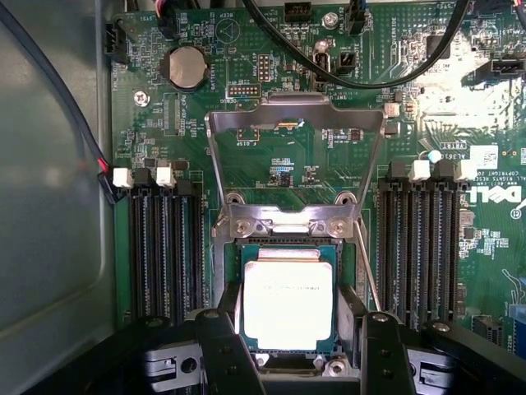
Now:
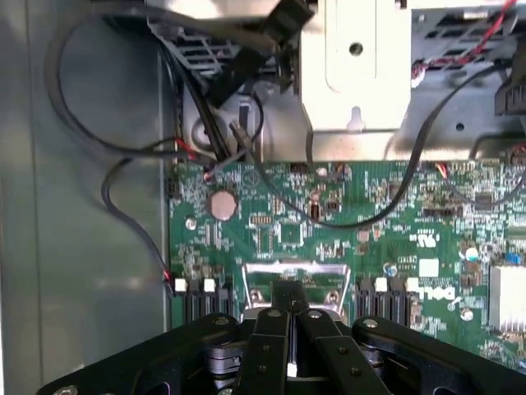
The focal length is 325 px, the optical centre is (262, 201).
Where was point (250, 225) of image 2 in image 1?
[227, 98]
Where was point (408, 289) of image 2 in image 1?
[461, 176]
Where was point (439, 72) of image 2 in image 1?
out of view
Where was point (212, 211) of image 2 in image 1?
[171, 74]
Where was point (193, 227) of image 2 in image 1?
[145, 103]
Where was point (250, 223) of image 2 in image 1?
[227, 95]
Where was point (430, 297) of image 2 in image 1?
[485, 199]
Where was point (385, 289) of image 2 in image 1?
[426, 176]
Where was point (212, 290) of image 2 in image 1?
[168, 182]
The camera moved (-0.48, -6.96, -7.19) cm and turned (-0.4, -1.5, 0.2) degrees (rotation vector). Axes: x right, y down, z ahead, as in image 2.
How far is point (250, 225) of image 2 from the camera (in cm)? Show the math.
In image 1: (227, 98)
Lens distortion: small
With the camera's turn undone = (227, 98) rotated by (0.4, 1.5, -0.2) degrees = (235, 96)
Parallax in y = 96 - 225 = -129 px
Pixels from centre = 96 - 201 = -105 px
Depth = (focal length * move down - pixels from centre * move ahead) / parallax = (325 * (-6.96) - (-105) * (-7.19)) / (-129) = (-2262 - 754.95) / (-129) = -3016.95 / (-129) = 23.4 cm
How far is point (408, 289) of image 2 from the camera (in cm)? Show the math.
In image 1: (461, 176)
Lens distortion: small
With the camera's turn undone = (461, 176) rotated by (0.4, 1.5, -0.2) degrees = (473, 173)
Parallax in y = 173 - 289 = -116 px
Pixels from centre = 173 - 201 = -28 px
Depth = (focal length * move down - pixels from centre * move ahead) / parallax = (325 * (-6.96) - (-28) * (-7.19)) / (-116) = (-2262 - 201.32) / (-116) = -2463.32 / (-116) = 21.2 cm
